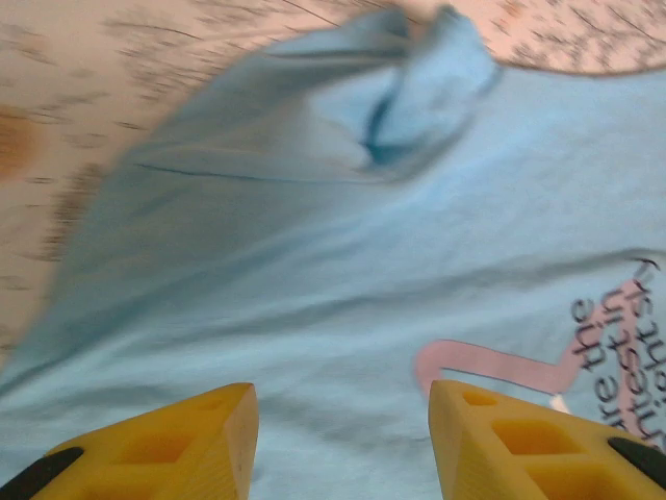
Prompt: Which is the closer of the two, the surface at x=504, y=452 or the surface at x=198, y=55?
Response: the surface at x=504, y=452

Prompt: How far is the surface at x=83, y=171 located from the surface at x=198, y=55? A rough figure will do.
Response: roughly 68 mm

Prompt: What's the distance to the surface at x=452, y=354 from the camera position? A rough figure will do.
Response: roughly 181 mm

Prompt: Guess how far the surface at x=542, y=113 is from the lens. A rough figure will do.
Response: roughly 225 mm

